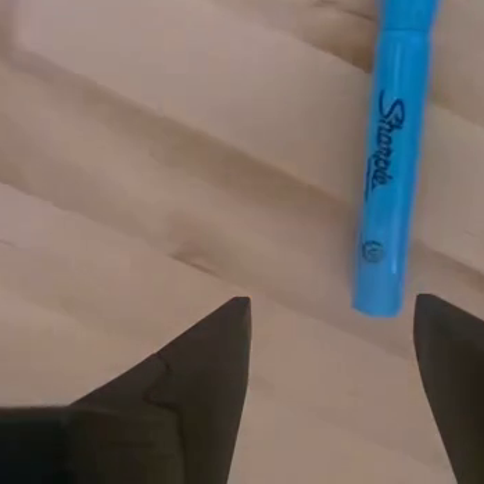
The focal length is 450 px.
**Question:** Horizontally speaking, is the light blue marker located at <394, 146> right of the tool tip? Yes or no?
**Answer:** yes

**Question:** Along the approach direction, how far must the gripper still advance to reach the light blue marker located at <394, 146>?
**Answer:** Around 4 cm forward.

